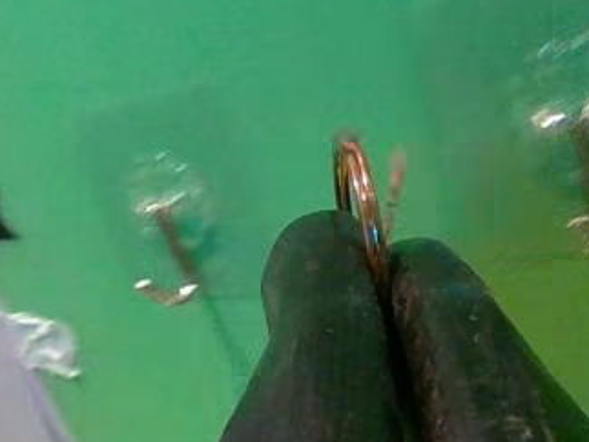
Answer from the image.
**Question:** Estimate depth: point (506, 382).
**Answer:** 6.4 cm

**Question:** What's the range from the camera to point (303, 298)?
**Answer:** 7.5 cm

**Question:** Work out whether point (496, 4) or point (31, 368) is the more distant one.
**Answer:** point (31, 368)

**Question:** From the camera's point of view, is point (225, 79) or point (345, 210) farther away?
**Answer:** point (225, 79)

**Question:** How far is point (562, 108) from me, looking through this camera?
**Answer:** 14.3 cm

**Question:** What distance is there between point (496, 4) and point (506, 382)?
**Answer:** 9.4 cm

